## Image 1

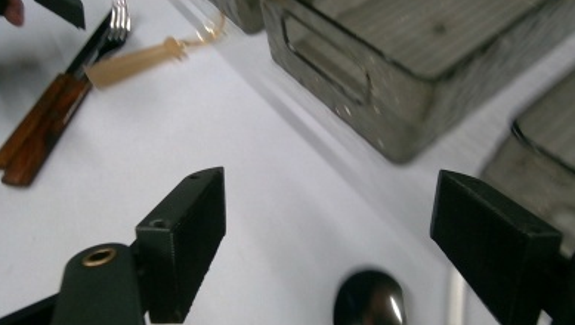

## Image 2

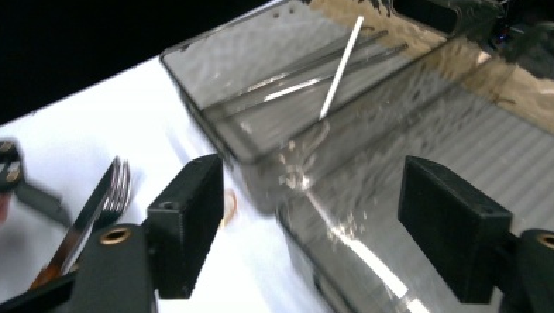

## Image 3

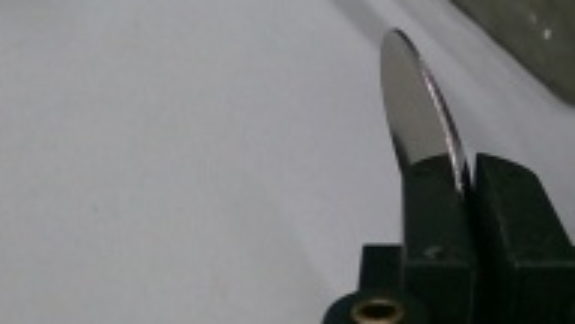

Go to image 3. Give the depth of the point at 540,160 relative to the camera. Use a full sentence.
The depth of the point at 540,160 is 0.175 m.
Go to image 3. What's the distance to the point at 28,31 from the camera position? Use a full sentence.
In camera coordinates, the point at 28,31 has a depth of 0.252 m.
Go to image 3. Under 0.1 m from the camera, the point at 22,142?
no
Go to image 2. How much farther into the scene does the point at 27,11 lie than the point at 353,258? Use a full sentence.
Seen from the camera, the point at 27,11 lies further off than the point at 353,258 by about 0.311 m.
